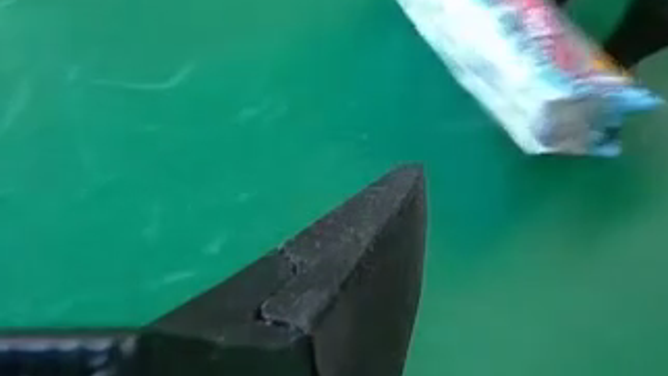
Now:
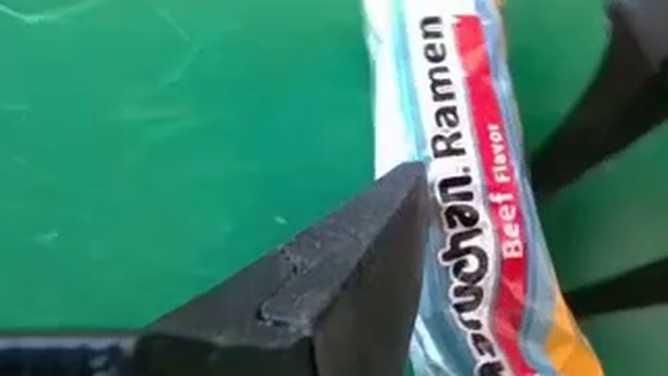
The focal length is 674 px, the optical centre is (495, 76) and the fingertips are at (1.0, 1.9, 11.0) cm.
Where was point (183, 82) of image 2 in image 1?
[270, 81]
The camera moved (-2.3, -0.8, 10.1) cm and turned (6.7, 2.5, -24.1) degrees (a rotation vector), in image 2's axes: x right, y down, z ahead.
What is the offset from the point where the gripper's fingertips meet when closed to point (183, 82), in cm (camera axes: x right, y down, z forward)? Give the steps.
Same point in image 1: (270, 81)
Lens distortion: small
Corrected for the turn = (270, 81) rotated by (-6.7, -2.5, 24.1) degrees = (239, 58)
Parallax in x = 239 - 183 = 56 px
Pixels from centre = 239 - 495 = -256 px
Depth = (focal length * move right - pixels from centre * move ahead) / parallax = (674 * (-2.3) - (-256) * 10.1) / 56 = (-1550.2 - (-2585.6)) / 56 = 1035.4 / 56 = 18.5 cm
Right of the camera = (x - centre x) * depth / focal length = (183 - 495) * 18.5 / 674 = -8.6 cm
Down from the camera = (y - centre y) * depth / focal length = (82 - 76) * 18.5 / 674 = 0.2 cm
Offset = (right, down, depth) - fingertips = (-8.6, 0.2, 18.5) - (1.0, 1.9, 11.0) = (-9.6, -1.7, 7.5) cm
Is that point where the fingertips would close? no
